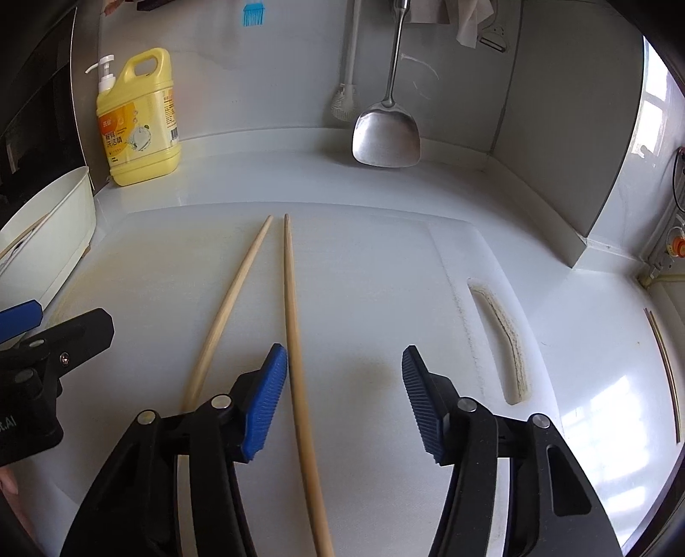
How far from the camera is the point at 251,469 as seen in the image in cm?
8.9

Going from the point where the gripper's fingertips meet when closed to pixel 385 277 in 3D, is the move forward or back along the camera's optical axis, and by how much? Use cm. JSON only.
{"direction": "forward", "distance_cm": 4.3}

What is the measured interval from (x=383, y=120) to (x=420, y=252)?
21.6 centimetres

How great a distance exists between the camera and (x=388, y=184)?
299mm

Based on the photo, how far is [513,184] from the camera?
13.12 inches

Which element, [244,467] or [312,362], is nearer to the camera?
[244,467]

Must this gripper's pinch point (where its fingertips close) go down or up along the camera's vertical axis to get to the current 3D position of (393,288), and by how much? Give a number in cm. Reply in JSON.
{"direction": "up", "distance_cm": 3.9}

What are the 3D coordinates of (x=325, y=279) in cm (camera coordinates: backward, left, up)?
(-16.7, 1.2, 0.9)

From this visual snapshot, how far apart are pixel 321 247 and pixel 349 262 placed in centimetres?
2.5

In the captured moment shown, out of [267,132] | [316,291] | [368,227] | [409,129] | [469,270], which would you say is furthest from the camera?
[267,132]

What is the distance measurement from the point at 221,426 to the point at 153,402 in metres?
0.073

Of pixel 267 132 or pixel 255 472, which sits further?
pixel 267 132

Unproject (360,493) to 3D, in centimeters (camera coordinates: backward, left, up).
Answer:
(-8.6, -0.7, -8.4)

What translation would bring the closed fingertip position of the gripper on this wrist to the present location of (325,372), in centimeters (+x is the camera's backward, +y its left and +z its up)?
(0.5, 1.0, -0.3)

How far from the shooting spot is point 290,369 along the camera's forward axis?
0.403 ft

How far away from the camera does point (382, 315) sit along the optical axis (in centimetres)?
15.1

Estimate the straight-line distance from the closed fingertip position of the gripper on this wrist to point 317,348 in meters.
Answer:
0.017

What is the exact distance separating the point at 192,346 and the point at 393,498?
12.5cm

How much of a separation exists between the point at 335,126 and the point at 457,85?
220mm

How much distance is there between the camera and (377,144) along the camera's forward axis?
0.308 metres

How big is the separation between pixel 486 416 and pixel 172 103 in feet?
1.576

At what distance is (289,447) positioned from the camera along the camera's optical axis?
98 millimetres

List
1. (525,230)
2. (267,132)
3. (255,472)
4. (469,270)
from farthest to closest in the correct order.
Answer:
(267,132) > (525,230) > (469,270) > (255,472)

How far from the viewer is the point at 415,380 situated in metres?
0.096

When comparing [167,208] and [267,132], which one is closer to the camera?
[167,208]

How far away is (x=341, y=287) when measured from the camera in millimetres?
163

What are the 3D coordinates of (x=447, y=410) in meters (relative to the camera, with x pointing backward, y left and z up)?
(-0.071, -0.032, -0.036)
